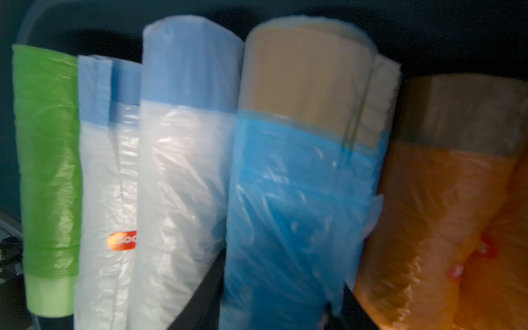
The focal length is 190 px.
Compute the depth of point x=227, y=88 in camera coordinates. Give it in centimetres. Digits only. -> 6.9
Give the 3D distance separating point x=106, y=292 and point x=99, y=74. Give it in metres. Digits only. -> 0.101
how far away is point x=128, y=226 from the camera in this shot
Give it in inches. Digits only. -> 3.7
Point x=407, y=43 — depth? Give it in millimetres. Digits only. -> 82
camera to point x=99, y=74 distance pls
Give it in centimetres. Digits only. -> 8.3
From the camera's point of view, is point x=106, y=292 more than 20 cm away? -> Nope.
